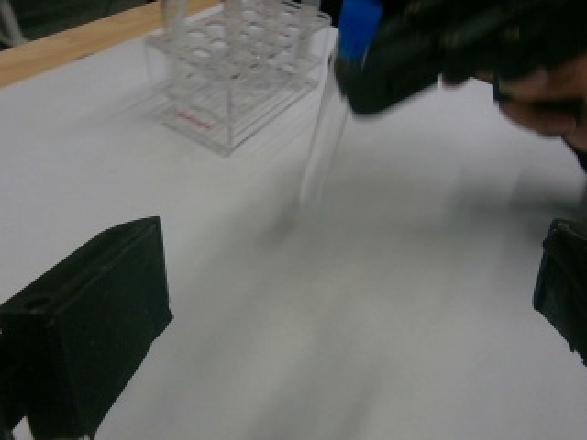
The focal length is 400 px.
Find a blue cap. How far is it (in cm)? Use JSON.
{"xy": [349, 41], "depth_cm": 16.2}
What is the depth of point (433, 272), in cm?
27.9
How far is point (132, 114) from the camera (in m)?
0.349
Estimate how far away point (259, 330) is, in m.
0.231
